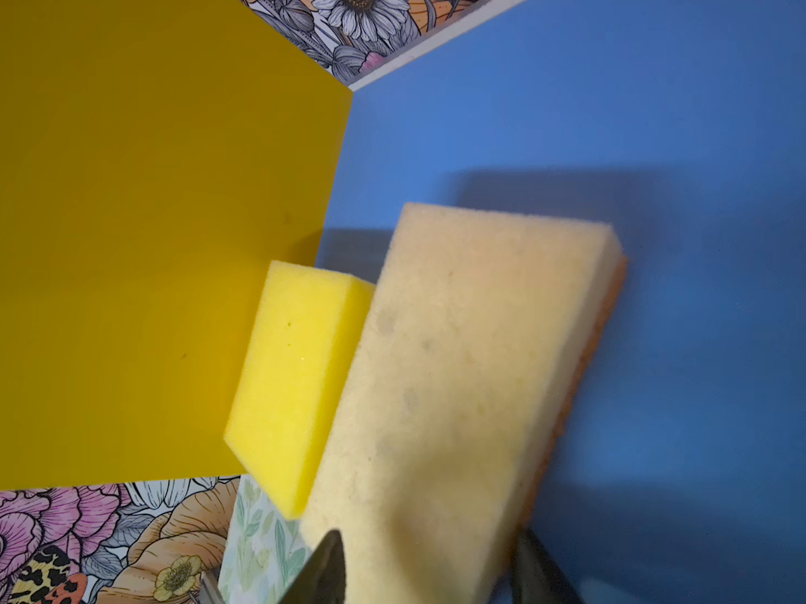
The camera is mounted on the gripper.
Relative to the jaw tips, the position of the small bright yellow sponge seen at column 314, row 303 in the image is higher.
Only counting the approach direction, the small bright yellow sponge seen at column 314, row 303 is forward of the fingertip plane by 73 millimetres.
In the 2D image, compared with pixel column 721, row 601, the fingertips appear higher.
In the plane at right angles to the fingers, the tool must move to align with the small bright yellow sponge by 42 millimetres left and 34 millimetres up.
